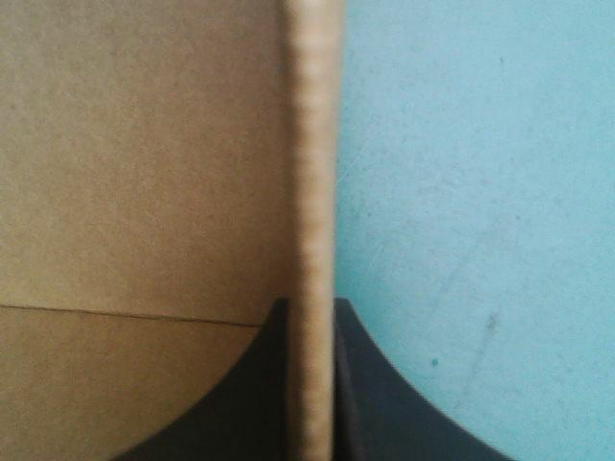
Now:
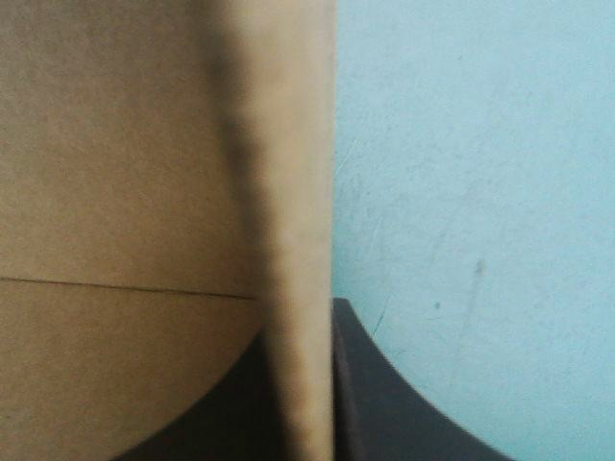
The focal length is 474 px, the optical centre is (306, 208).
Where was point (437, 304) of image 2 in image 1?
[436, 360]
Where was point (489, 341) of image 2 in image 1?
[493, 413]
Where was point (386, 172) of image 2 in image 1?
[394, 191]
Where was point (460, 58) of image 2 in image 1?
[503, 62]
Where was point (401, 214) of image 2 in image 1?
[405, 245]
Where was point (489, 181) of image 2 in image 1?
[518, 218]
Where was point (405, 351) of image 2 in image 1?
hidden
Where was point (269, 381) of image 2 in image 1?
on the gripper
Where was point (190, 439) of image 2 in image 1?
on the gripper
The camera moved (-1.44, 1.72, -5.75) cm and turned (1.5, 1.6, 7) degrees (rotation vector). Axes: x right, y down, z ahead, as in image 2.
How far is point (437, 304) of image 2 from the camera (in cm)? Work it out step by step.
In image 1: (436, 360)
Lens distortion: small
With the camera's turn undone = (436, 360) rotated by (-1.5, -1.6, -7) degrees = (441, 356)
Shift in y = 356 - 304 = 52 px
Pixels from centre = 356 - 208 = 148 px
Depth = (focal length * move down - pixels from centre * move ahead) / shift = (474 * 1.72 - 148 * (-5.75)) / 52 = (815.28 - (-851)) / 52 = 1666.28 / 52 = 32.0 cm
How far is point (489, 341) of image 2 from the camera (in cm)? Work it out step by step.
In image 1: (493, 413)
Lens distortion: small
With the camera's turn undone = (493, 413) rotated by (-1.5, -1.6, -7) degrees = (504, 402)
Shift in y = 402 - 341 = 61 px
Pixels from centre = 402 - 208 = 194 px
Depth = (focal length * move down - pixels from centre * move ahead) / shift = (474 * 1.72 - 194 * (-5.75)) / 61 = (815.28 - (-1115.5)) / 61 = 1930.78 / 61 = 31.7 cm
